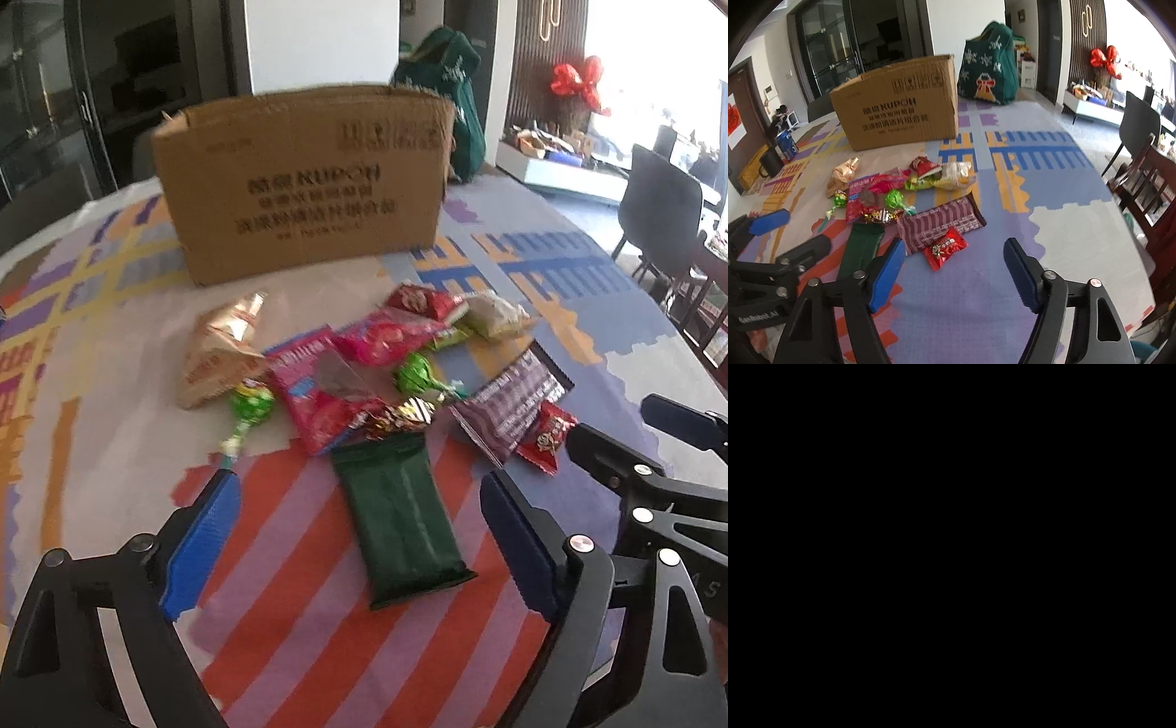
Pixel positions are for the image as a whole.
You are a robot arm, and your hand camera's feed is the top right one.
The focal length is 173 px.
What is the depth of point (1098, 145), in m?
1.444
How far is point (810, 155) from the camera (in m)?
0.374
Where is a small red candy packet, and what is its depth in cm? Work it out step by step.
Location: (945, 247)
Opposite edges: (937, 240), (950, 257)
Span in the image = √((950 - 937)² + (257 - 240)²) = 21 px
Actual span ≈ 2.1 cm
Depth = focal length · actual span / span in the image = 173 · 2.1 / 21 = 17.3 cm
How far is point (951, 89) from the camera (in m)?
0.232
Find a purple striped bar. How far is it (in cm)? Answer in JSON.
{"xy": [940, 221], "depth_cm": 18.5}
